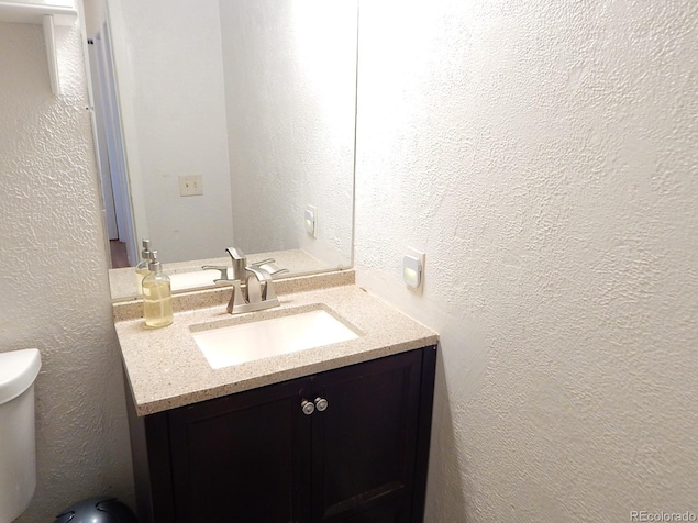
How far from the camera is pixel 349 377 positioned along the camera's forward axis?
118cm

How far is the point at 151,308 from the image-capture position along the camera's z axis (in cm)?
127

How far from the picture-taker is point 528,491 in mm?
1042

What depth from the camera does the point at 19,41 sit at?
1082 mm

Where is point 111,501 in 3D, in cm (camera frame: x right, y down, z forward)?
(-64, 65, 130)

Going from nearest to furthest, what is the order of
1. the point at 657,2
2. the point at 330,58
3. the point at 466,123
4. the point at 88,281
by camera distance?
the point at 657,2, the point at 466,123, the point at 88,281, the point at 330,58

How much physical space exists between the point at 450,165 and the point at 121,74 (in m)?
0.87

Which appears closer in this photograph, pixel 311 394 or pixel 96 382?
pixel 311 394

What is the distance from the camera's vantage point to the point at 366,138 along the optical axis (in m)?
1.46

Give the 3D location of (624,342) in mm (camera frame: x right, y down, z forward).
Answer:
(458, 134, 798)

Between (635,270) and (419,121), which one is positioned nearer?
(635,270)

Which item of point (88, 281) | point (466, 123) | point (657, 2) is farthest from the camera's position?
point (88, 281)

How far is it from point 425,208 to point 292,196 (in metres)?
0.54

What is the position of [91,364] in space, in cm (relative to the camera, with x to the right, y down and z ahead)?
(-71, 28, 132)

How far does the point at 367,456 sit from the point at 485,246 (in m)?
0.65

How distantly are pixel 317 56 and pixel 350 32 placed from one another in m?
0.13

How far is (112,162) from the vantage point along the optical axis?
4.10 feet

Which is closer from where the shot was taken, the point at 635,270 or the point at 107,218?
the point at 635,270

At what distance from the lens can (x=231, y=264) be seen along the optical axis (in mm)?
1490

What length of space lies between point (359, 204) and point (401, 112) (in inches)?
14.0

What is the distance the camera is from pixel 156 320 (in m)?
1.28

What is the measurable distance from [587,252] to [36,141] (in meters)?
1.22

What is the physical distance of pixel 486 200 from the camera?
1.04 meters
